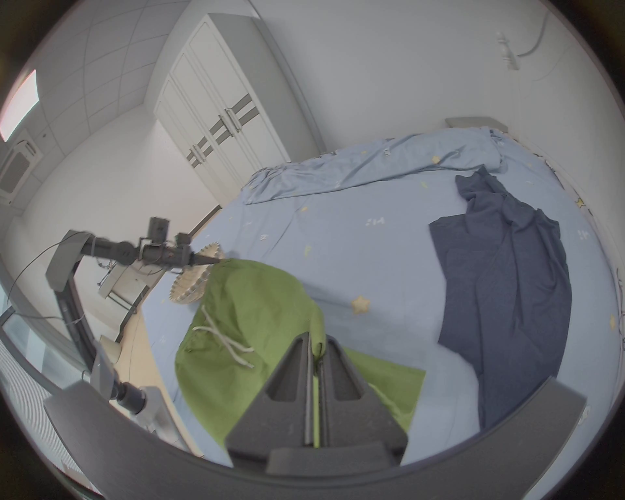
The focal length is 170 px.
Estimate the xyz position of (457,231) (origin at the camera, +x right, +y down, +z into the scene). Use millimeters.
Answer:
(316, -40, 296)

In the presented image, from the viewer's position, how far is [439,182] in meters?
0.44

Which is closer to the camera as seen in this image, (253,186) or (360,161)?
(360,161)

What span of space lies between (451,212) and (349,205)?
0.31m

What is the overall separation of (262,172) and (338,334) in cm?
121.0

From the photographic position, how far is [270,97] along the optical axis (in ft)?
3.36

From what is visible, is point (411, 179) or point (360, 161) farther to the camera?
point (360, 161)

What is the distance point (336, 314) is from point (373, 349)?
9.4cm

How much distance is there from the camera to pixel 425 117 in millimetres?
944

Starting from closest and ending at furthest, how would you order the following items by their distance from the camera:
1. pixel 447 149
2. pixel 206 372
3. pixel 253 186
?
pixel 206 372 < pixel 447 149 < pixel 253 186

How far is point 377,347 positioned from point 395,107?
1590mm

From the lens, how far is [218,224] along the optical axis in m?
1.04

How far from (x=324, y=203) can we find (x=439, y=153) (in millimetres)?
467

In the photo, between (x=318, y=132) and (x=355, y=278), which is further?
(x=318, y=132)

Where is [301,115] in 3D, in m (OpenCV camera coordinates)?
(-0.097, -1.271, 1.333)

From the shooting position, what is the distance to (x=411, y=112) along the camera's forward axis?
97.3 cm

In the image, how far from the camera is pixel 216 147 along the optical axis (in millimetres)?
1446

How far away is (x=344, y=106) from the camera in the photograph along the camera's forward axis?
46.24 inches

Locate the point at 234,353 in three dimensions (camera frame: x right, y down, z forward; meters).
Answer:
(-0.165, 0.217, 0.305)

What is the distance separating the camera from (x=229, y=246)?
71.0cm

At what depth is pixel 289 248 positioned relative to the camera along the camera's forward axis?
514 millimetres

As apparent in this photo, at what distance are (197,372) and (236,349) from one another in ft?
0.34

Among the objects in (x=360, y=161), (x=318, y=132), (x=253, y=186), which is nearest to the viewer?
(x=360, y=161)
